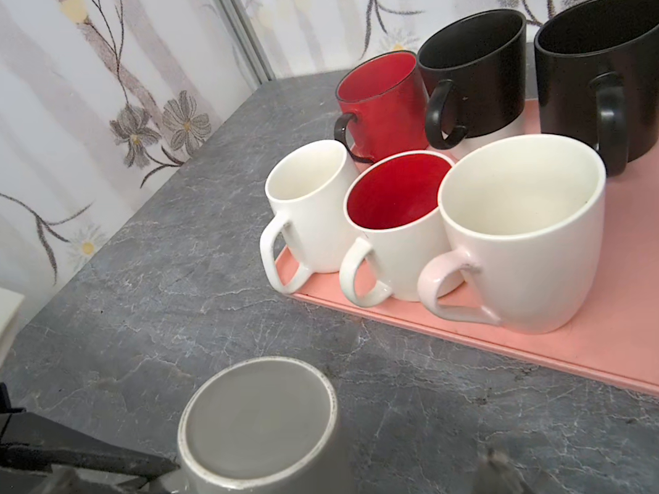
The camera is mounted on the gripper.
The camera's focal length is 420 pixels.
farther from camera (the surface at (244,224) vs the surface at (646,478)): surface at (244,224)
real distance the surface at (646,478) to the surface at (81,366) (cm): 50.8
the surface at (244,224) → the surface at (58,44) length (cm): 41.7
camera depth of the surface at (632,164) (cm): 36.1
the surface at (218,414) range from camera (cm): 20.0
the surface at (81,366)-the surface at (58,44) closer to camera: surface at (81,366)
